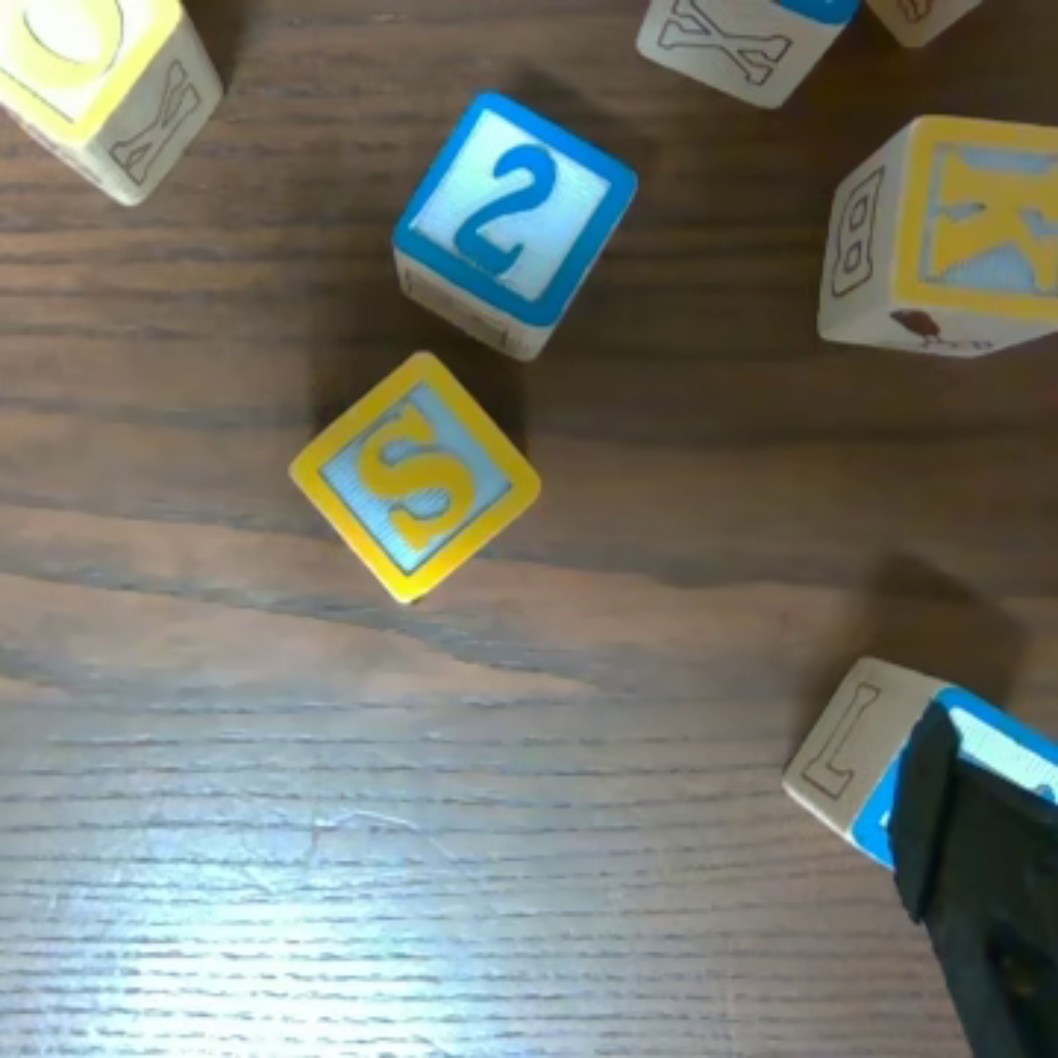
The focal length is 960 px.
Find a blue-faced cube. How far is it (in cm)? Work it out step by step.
Location: (518, 204)
Opposite edges: (426, 177), (587, 274)
Span in pixels = √((587 - 426)² + (274 - 177)²) = 188 px
Physical span ≈ 3.0 cm
Depth = focal length · physical span / span in pixels = 960 · 3.0 / 188 = 15.3 cm
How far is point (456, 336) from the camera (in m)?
0.183
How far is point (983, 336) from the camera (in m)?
0.161
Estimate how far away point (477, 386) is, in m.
0.182
